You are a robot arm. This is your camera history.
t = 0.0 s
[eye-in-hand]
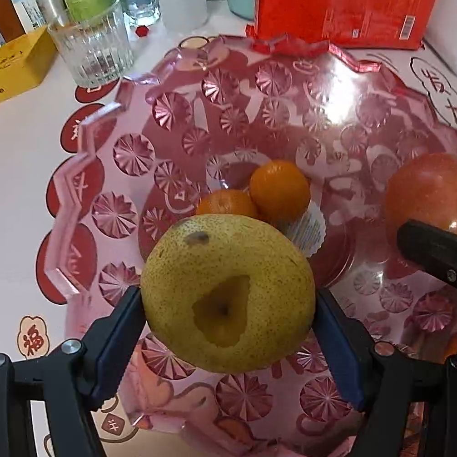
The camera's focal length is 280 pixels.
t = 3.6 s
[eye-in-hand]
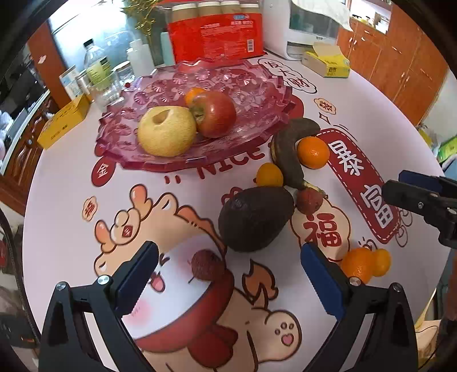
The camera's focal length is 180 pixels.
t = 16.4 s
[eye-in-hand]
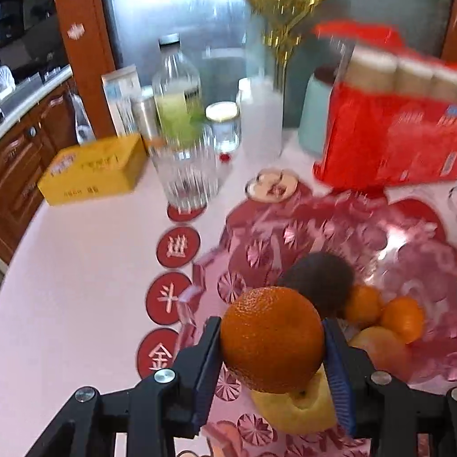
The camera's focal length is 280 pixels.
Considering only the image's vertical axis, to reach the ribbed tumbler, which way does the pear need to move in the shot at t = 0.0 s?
Up.
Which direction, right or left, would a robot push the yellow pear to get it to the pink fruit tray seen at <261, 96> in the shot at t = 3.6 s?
Right.
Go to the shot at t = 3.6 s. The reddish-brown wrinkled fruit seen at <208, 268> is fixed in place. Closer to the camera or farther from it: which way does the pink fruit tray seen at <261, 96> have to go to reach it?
Closer.
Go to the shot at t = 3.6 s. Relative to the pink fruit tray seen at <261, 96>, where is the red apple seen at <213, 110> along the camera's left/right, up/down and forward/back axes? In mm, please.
Left 68 millimeters, down 50 millimeters and back 43 millimeters.
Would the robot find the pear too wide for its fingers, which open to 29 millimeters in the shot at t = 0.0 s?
Yes.
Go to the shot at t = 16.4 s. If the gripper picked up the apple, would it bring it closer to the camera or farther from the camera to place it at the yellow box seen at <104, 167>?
Farther.
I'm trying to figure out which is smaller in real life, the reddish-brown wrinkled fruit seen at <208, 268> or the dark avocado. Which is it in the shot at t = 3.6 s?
The reddish-brown wrinkled fruit.
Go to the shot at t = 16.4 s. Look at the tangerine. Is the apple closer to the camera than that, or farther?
Farther.
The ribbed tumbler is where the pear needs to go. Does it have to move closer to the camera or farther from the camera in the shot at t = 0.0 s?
Farther.
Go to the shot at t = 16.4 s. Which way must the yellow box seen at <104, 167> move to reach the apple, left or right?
Right.
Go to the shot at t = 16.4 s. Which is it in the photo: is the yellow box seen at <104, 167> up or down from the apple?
Up.
